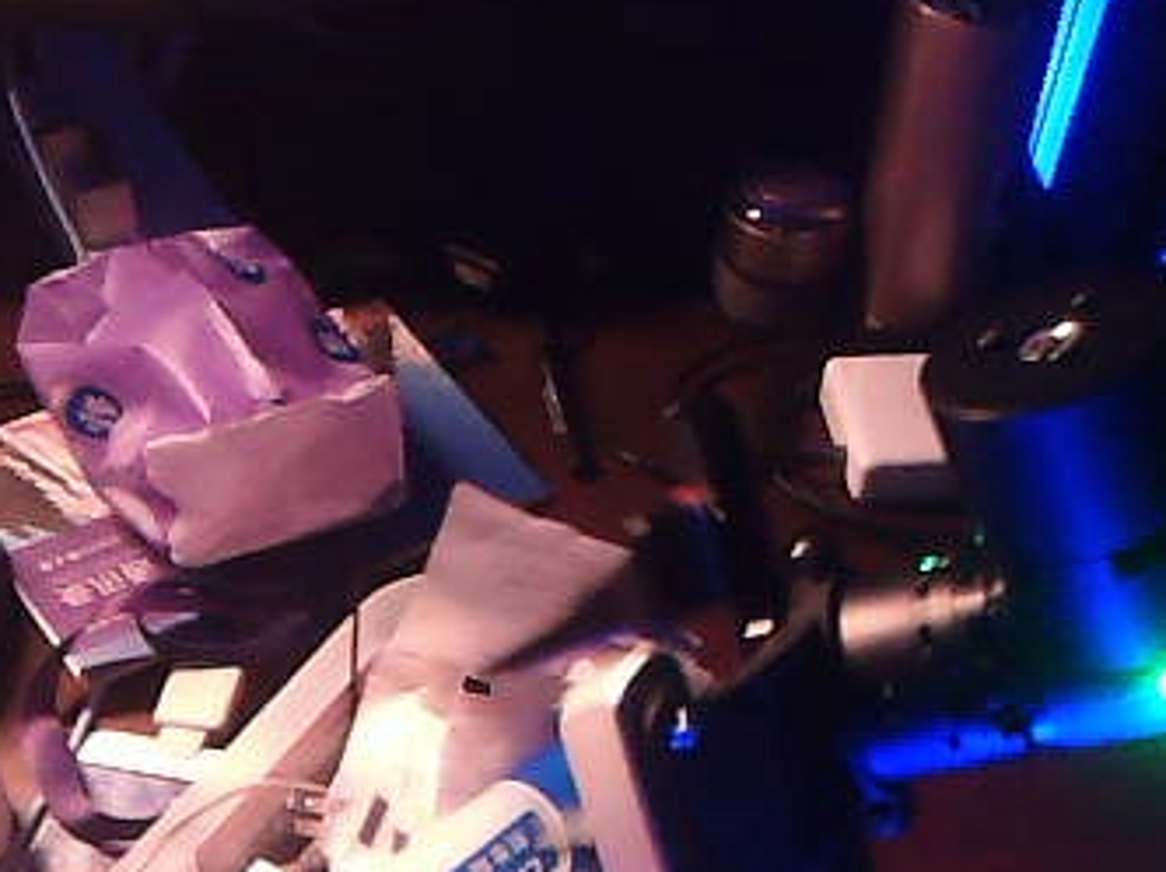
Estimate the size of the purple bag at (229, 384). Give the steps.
Actual span ≈ 12.2 cm
Edges: (68, 438), (357, 342)
Span in the image = sqrt((357 - 68)^2 + (438 - 342)^2) = 305 px
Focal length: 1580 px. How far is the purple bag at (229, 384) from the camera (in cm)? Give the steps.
Depth = focal length * actual span / span in the image = 1580 * 12.2 / 305 = 63.2 cm
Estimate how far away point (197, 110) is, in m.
0.847
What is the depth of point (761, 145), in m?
0.912
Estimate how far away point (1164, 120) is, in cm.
105.7
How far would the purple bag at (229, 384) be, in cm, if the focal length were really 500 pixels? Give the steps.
Depth = focal length * actual span / span in the image = 500 * 12.2 / 305 = 20.0 cm
